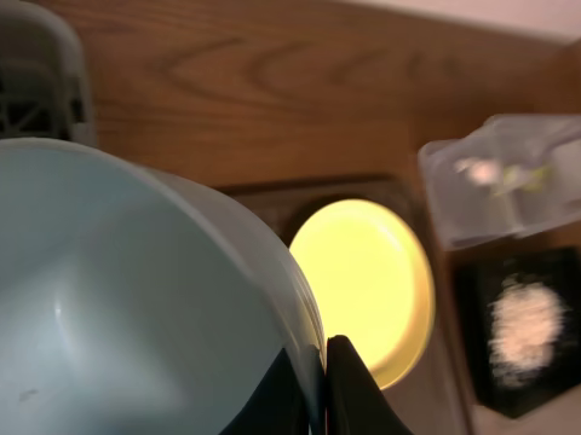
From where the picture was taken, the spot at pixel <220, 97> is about 37.8 cm away.
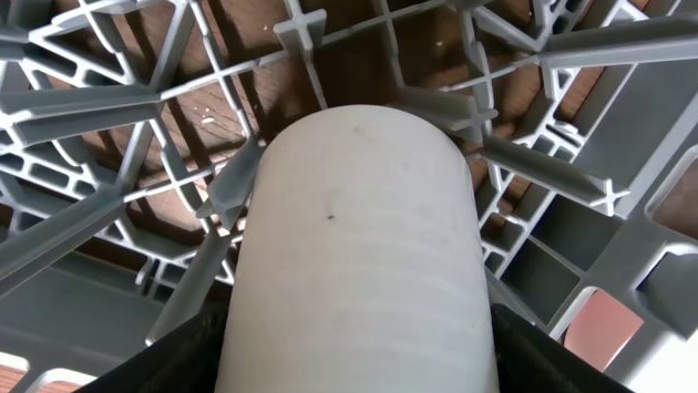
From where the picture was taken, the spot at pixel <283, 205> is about 8.8 cm away.
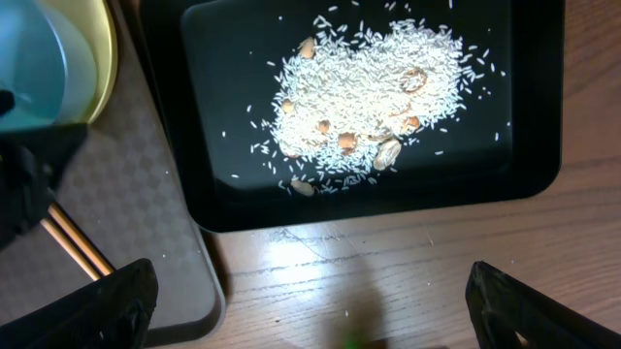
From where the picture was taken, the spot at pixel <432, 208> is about 22.5 cm away.
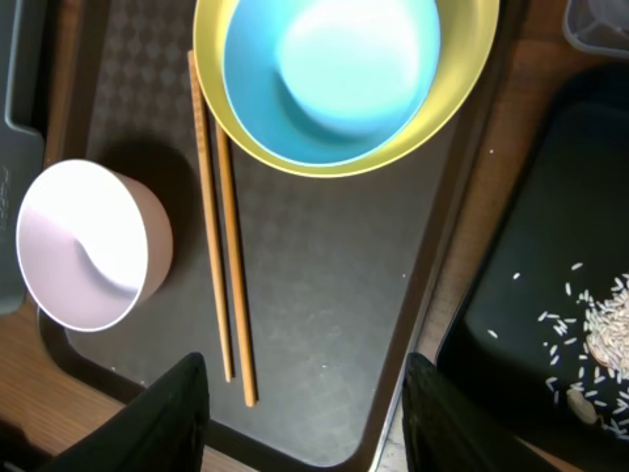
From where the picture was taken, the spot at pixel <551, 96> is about 23.8 cm away.
